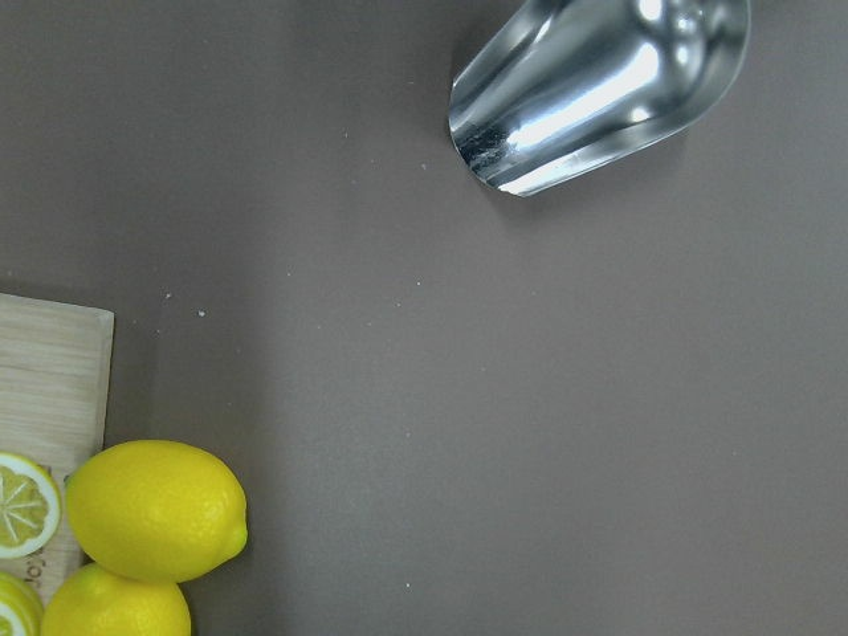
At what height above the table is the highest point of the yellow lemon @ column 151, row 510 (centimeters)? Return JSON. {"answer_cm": 5.8}
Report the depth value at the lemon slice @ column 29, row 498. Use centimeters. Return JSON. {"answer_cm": 32.1}
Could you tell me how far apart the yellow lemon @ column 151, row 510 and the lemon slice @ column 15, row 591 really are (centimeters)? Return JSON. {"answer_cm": 10.6}
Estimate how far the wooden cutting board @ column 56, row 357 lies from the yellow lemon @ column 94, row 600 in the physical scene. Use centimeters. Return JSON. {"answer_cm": 12.3}
